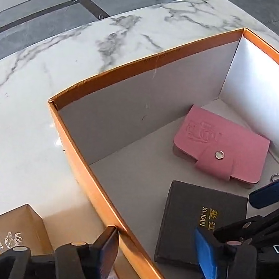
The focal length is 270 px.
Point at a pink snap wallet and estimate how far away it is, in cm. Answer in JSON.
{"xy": [220, 147], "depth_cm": 28.3}
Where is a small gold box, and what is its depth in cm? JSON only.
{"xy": [13, 234], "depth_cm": 19.7}
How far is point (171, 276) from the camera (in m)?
0.230
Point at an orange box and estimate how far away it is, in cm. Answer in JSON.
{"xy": [146, 65], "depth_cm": 20.9}
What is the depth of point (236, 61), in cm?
28.2
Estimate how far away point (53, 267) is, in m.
0.088
